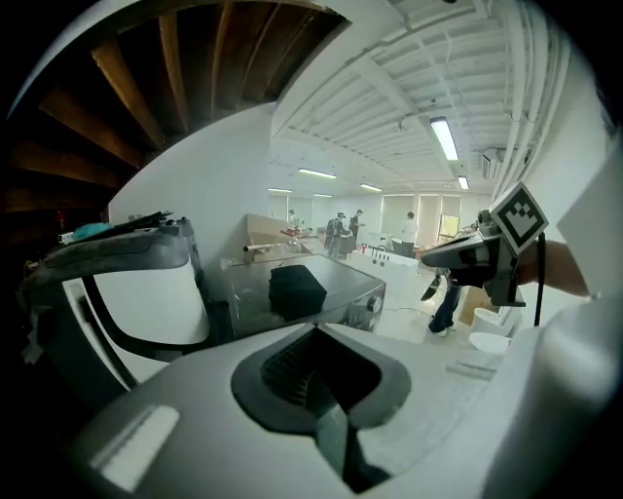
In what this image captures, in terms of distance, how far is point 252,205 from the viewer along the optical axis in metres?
1.52

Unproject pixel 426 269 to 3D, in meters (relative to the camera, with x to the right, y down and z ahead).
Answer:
(3.294, 0.535, 3.657)

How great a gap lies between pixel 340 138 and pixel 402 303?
3181 mm

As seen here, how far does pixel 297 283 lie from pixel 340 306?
152mm

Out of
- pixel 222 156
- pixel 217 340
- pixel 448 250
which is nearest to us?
pixel 448 250

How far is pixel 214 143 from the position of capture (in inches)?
42.81

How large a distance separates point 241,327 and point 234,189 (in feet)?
4.88

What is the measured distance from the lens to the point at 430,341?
1367mm

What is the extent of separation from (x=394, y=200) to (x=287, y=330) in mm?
5713

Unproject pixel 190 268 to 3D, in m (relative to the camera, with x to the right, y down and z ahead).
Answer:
(-0.446, 0.062, 0.434)

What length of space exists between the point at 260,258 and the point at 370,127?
8.084ft

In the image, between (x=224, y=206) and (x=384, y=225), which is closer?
(x=224, y=206)

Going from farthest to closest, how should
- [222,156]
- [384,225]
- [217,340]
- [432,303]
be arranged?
[384,225] → [432,303] → [222,156] → [217,340]

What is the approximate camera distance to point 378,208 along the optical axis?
4889 mm

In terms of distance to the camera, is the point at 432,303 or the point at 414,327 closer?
the point at 414,327

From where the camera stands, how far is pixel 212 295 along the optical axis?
4.627 ft

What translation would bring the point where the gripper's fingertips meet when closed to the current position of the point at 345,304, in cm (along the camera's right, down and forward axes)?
(8.6, 11.0, 31.8)

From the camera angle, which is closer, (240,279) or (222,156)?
(240,279)

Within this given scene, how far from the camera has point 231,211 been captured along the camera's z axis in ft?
4.55

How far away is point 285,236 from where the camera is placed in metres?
1.13

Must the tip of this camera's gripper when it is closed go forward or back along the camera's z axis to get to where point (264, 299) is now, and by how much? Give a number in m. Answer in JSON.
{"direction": "forward", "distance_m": 0.323}

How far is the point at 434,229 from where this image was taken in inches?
157.01

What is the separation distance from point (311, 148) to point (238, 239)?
7.705 ft

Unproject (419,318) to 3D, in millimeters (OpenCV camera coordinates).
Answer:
(1590, 1017, 1831)

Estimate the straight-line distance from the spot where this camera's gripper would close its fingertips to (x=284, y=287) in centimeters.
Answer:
35.5

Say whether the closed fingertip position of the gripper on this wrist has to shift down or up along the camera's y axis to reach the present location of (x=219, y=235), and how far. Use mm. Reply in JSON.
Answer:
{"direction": "up", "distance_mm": 218}

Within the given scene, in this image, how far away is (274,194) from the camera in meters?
4.70
